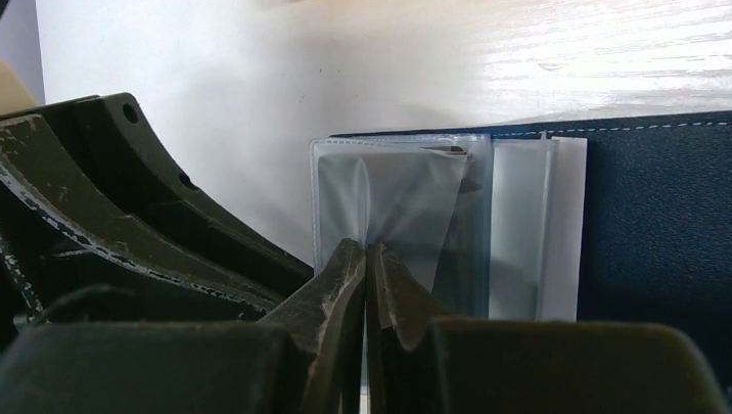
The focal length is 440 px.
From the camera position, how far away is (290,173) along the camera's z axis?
0.23 m

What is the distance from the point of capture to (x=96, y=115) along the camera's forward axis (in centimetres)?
15.4

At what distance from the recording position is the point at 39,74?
1.756 ft

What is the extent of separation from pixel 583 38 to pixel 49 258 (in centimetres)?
17.0

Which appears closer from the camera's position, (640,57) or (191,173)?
(640,57)

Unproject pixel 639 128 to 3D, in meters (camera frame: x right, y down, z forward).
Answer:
(0.078, -0.022, 0.123)

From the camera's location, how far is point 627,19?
0.409 ft

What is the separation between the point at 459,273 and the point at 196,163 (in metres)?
0.21

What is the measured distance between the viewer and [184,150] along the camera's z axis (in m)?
0.31

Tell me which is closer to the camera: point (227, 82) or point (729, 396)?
point (729, 396)

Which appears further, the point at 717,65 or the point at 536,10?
the point at 536,10

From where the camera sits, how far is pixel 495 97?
0.15m

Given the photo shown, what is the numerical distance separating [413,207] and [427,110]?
0.04 metres

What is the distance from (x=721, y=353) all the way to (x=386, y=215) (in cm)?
10.0

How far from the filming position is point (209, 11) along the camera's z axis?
0.27 meters

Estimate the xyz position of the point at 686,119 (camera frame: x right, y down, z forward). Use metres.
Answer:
(0.087, -0.024, 0.116)

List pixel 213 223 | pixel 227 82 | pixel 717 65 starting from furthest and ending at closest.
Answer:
pixel 227 82, pixel 213 223, pixel 717 65

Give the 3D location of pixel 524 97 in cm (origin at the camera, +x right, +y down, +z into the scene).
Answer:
(5.4, -3.7, 14.7)

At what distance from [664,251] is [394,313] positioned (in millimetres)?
86

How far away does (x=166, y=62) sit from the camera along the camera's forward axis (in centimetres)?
31.1

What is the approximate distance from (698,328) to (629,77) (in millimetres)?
73

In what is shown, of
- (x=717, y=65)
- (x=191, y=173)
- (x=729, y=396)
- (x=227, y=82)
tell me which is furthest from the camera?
(x=191, y=173)

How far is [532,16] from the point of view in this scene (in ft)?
0.47
